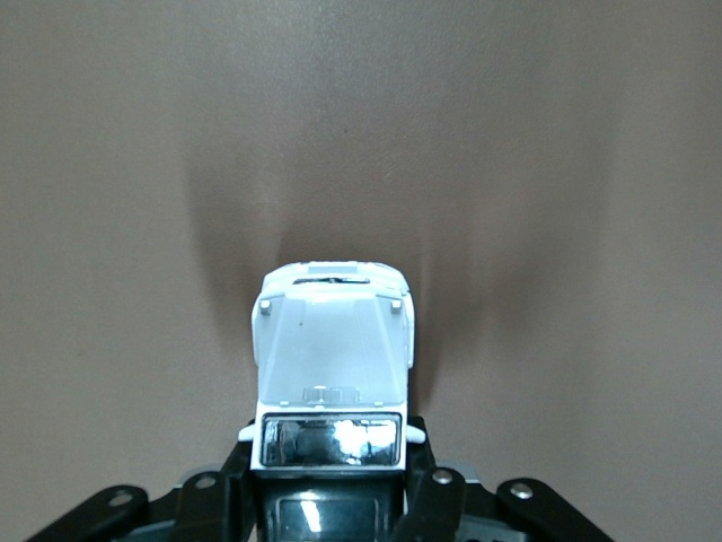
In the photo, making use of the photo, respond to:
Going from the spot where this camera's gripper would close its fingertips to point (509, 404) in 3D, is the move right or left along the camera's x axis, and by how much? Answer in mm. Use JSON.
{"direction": "right", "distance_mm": 67}

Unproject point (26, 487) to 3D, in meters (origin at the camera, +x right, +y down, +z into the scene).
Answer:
(-0.143, 0.089, 0.184)

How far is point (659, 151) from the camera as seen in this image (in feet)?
0.479

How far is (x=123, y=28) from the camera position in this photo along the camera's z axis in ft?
0.454

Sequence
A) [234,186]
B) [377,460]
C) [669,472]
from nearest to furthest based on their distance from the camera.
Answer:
[377,460]
[234,186]
[669,472]

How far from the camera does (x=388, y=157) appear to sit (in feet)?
0.484

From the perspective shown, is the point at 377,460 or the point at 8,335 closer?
the point at 377,460

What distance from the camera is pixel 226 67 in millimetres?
141

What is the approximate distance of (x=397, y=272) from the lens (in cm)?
14.7

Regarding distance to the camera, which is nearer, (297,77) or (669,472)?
(297,77)

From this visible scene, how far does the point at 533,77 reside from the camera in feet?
0.461

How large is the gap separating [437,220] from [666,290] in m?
0.088

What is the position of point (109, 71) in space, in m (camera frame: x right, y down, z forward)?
(-0.083, -0.067, 0.142)

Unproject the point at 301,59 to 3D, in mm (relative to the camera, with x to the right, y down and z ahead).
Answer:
(-20, -70, 140)

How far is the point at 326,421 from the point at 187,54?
0.124 metres

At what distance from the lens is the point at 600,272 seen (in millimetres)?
157

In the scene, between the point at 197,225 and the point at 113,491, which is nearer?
the point at 113,491

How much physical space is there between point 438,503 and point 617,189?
0.388 ft

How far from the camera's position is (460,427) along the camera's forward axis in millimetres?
174

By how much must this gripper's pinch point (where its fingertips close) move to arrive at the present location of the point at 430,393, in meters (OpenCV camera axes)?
(0.036, -0.017, 0.006)

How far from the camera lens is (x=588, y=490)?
0.592 ft

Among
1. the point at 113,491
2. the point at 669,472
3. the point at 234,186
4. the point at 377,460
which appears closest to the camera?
the point at 113,491

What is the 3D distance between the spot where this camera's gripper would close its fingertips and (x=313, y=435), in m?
0.039

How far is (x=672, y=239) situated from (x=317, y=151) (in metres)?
0.129

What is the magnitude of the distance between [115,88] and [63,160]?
31 millimetres

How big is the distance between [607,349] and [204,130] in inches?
6.52

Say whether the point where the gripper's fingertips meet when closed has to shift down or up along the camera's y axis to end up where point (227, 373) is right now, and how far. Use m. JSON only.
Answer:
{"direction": "up", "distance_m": 0.025}
